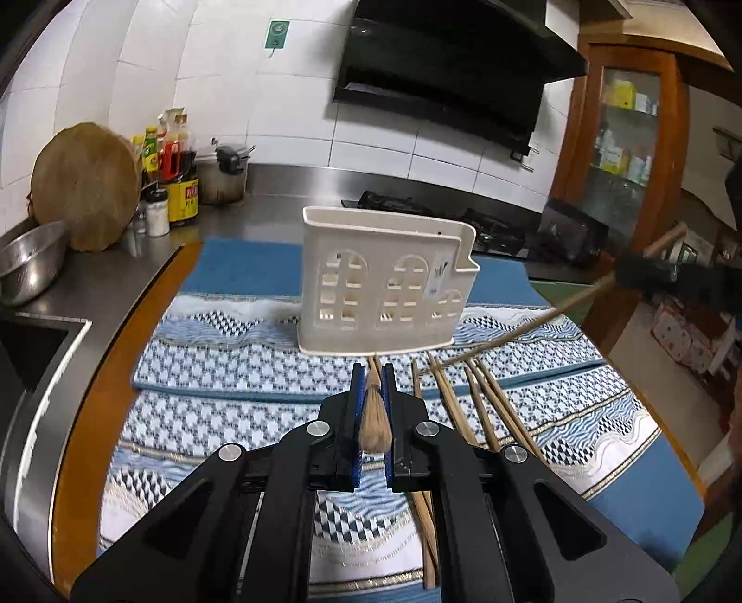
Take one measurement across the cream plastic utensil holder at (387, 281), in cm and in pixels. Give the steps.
Actual size ≈ 15.6 cm
Edge pixels: (386, 353), (392, 212)
Size in pixels = sqrt((392 - 386)^2 + (353 - 212)^2) = 141 px
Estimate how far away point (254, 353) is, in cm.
27.3
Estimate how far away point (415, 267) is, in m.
0.27
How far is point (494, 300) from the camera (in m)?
0.48
